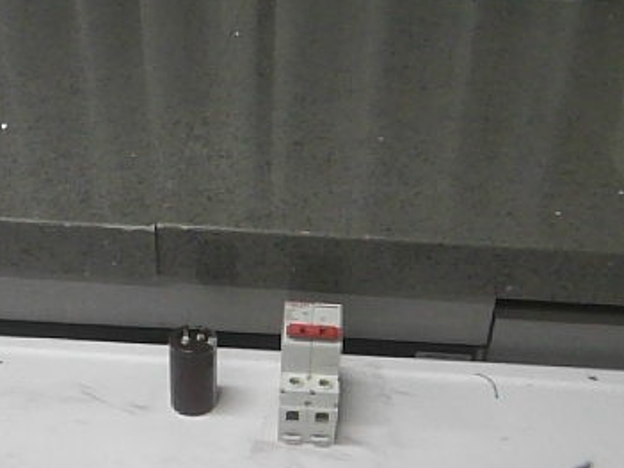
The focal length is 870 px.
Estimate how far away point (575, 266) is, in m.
0.556
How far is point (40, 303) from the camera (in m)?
0.613
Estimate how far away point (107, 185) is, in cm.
60.9
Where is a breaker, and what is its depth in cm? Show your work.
Pixel: (312, 324)
Edges: (308, 439), (313, 303)
Apparent size = √((313 − 308)² + (439 − 303)²) = 136 px
Actual size ≈ 8.3 cm
Distance = focal length × actual size / apparent size = 870 × 8.3 / 136 = 53.1 cm
